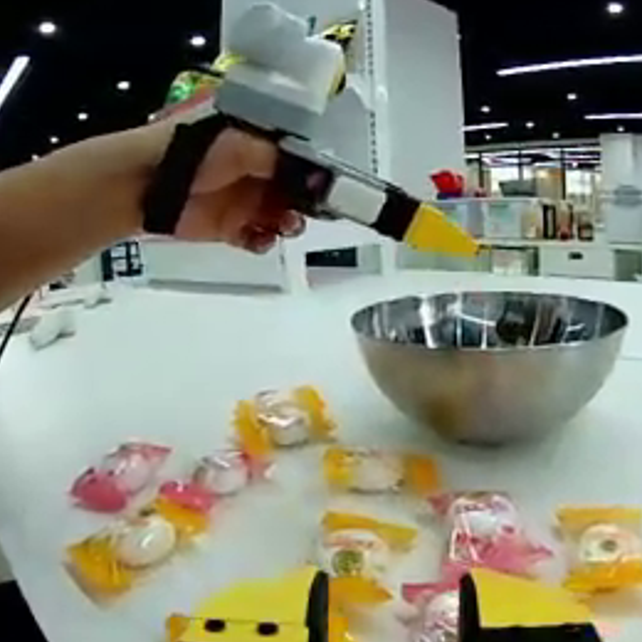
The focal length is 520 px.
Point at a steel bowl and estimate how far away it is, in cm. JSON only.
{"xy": [492, 369], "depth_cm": 28.5}
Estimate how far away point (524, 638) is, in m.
0.078
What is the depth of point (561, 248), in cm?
248.3
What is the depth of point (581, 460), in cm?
32.5
